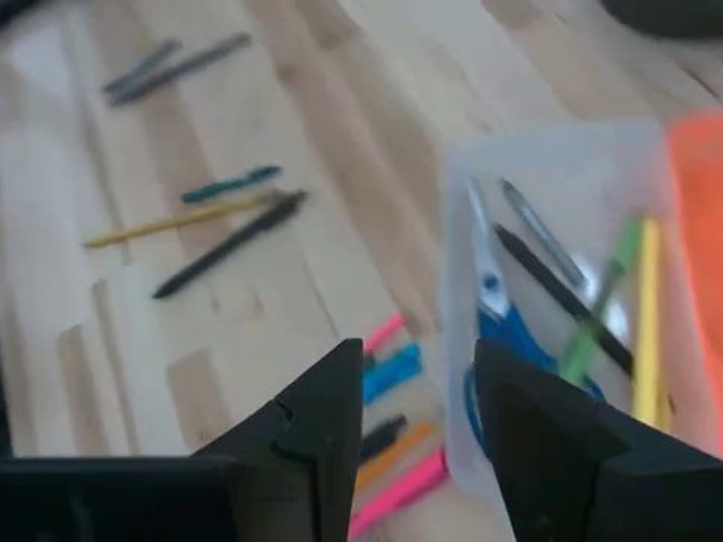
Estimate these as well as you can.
- Which is the closer of the two, the point at x=18, y=121 or the point at x=229, y=398?
= point at x=229, y=398
- Need the closer of the point at x=681, y=395 and the point at x=603, y=76 to the camera.
= point at x=681, y=395
- Of the point at x=250, y=411 and the point at x=73, y=243, which has the smaller depth?
= point at x=250, y=411
- If I'm looking through this camera, how far away is the point at x=92, y=210? Report lengths in centimeters. Roughly is fine. Number only.
= 44
- Tell me how far it is between the point at x=603, y=76 and the point at x=92, y=210. Report lengths in centimeters. Roughly is fine. Number only.
= 43
- dist the point at x=250, y=411 to the point at x=681, y=395? Report lengths in centimeters. Roughly is fine. Number only.
= 26
